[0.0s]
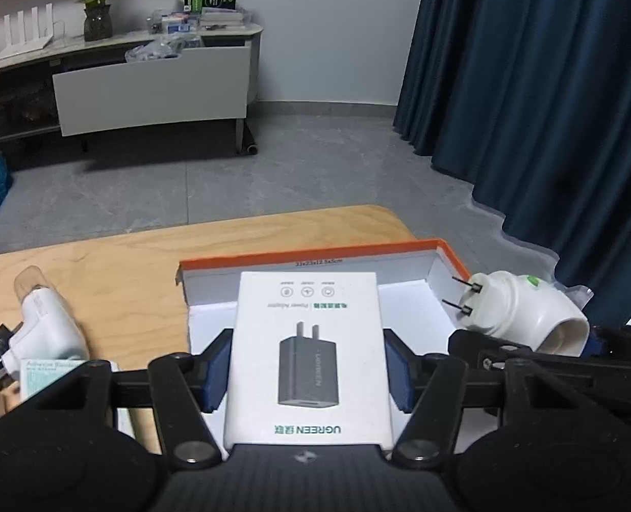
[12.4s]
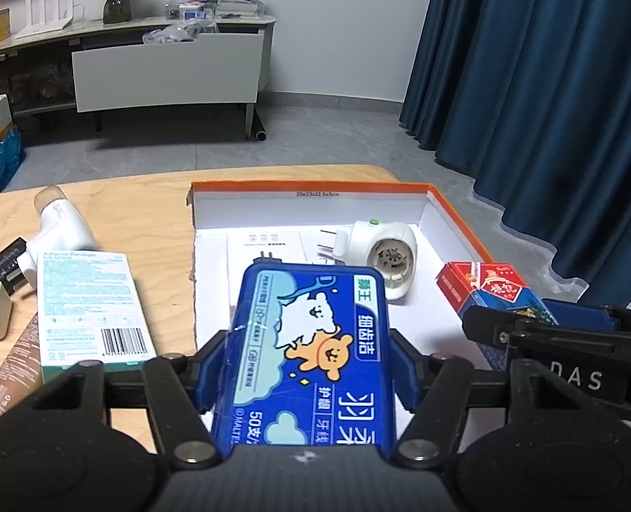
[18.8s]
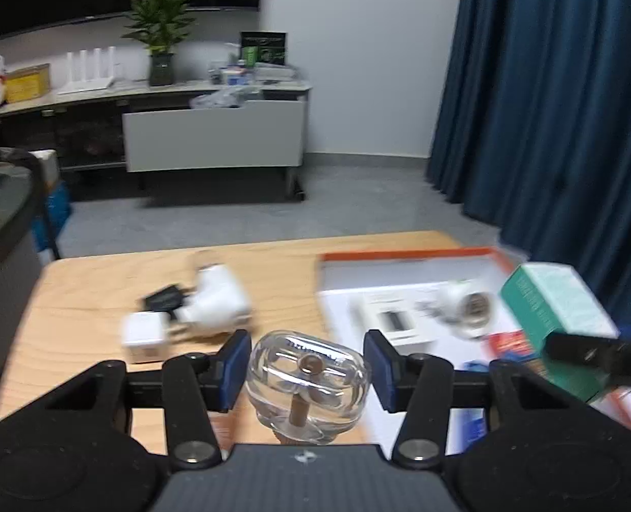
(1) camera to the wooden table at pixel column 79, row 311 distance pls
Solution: 35.3cm
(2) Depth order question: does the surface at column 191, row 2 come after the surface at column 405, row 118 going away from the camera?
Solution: no
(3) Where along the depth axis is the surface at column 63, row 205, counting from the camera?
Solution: 117.6cm
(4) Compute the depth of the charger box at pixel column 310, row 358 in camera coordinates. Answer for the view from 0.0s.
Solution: 12.5cm
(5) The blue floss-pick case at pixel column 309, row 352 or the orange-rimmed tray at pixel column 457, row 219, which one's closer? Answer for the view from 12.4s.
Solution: the blue floss-pick case
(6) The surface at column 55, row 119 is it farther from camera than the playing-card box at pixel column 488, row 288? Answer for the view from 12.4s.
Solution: yes
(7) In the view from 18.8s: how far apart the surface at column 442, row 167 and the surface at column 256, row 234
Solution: 98.8cm
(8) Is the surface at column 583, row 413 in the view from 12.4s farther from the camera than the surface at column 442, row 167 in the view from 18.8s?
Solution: no
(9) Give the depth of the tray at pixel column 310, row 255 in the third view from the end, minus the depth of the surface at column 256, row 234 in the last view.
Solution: -97.2cm
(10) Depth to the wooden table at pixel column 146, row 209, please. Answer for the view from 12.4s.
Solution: 34.6cm
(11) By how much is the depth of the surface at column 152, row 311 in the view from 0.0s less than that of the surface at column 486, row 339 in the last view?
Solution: 8.4cm
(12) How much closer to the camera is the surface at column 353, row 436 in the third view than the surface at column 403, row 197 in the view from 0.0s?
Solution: 98.2cm
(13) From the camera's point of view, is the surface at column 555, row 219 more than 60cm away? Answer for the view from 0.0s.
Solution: yes
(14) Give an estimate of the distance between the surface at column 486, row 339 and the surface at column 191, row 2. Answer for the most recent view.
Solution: 154.8cm
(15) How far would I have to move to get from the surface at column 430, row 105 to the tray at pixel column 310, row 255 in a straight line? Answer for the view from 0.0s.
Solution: 133.1cm
